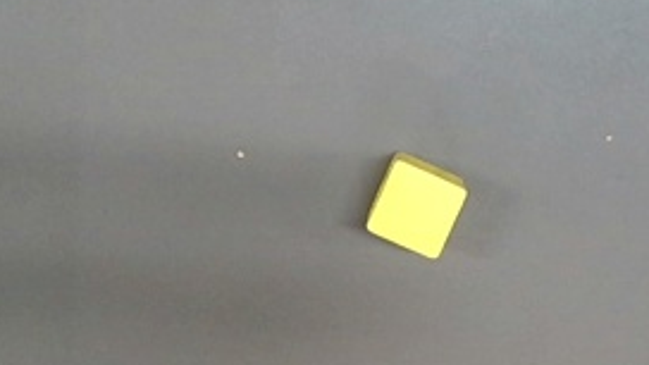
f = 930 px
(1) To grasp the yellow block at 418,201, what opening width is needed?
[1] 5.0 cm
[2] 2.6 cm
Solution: [1] 5.0 cm
